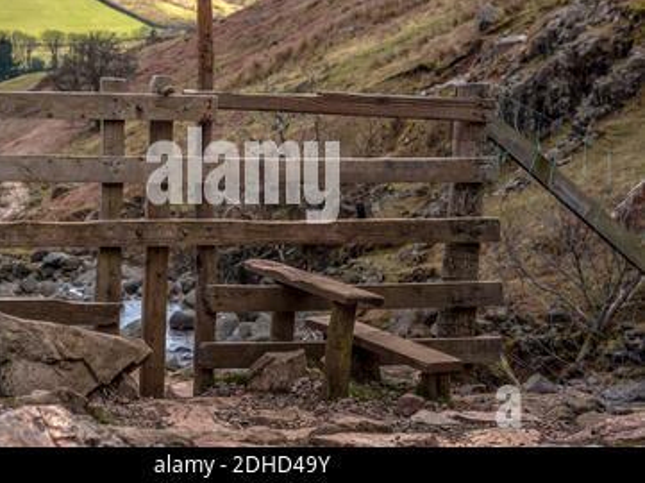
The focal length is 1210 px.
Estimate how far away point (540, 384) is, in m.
11.602
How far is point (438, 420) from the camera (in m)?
8.391
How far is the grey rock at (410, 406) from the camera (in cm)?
900.8
